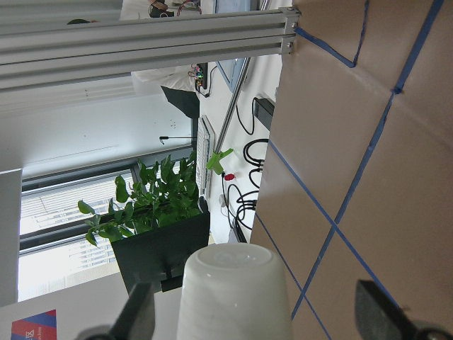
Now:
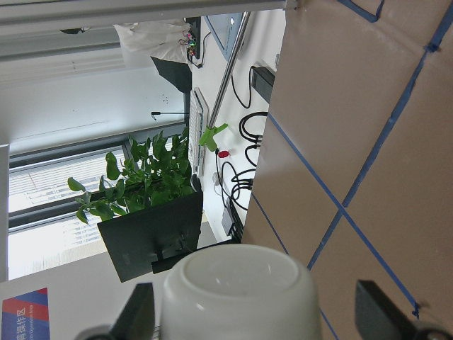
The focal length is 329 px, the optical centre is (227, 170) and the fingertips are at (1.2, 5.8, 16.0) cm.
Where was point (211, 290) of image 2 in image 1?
[216, 266]
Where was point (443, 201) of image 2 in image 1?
[415, 216]
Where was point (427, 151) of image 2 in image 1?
[400, 174]
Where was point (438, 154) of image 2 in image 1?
[408, 176]
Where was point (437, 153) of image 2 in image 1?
[407, 175]
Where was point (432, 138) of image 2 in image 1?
[402, 163]
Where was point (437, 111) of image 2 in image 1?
[405, 141]
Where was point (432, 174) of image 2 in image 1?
[405, 193]
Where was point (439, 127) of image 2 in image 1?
[407, 154]
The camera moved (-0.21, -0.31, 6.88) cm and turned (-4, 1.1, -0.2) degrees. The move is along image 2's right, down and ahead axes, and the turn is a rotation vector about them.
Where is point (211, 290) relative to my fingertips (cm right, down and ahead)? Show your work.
Same point in image 1: (216, 266)
Lens distortion: small
Corrected for the turn = (216, 266) rotated by (4, -1.1, 0.2) degrees = (210, 242)
Disparity in y = 242 - 290 = -48 px
Pixels from centre = 242 - 170 = 72 px
Depth = (focal length · move down - pixels from centre · move ahead) / disparity = (329 · (-0.31) - 72 · 6.88) / (-48) = (-101.99 - 495.36) / (-48) = -597.35 / (-48) = 12.4 cm
Right of the camera = (x - centre x) · depth / focal length = (211 - 227) · 12.4 / 329 = -0.6 cm
Down from the camera = (y - centre y) · depth / focal length = (290 - 170) · 12.4 / 329 = 4.5 cm
From the fingertips = (right, down, depth) - fingertips = (-0.6, 4.5, 12.4) - (1.2, 5.8, 16.0) = (-1.8, -1.3, -3.6) cm
If I closed now, would that point be between the fingertips? maybe
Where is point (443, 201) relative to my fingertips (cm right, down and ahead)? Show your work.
Same point in image 1: (415, 216)
Lens distortion: small
Corrected for the turn = (415, 216) rotated by (4, -1.1, 0.2) degrees = (405, 193)
Disparity in x = 405 - 443 = -38 px
Pixels from centre = 405 - 227 = 178 px
Depth = (focal length · move right - pixels from centre · move ahead) / disparity = (329 · (-0.21) - 178 · 6.88) / (-38) = (-69.09 - 1224.64) / (-38) = -1293.73 / (-38) = 34.0 cm
Right of the camera = (x - centre x) · depth / focal length = (443 - 227) · 34.0 / 329 = 22.3 cm
Down from the camera = (y - centre y) · depth / focal length = (201 - 170) · 34.0 / 329 = 3.2 cm
From the fingertips = (right, down, depth) - fingertips = (22.3, 3.2, 34.0) - (1.2, 5.8, 16.0) = (21.1, -2.6, 18.0) cm
If I closed now, would that point be between the fingertips? no
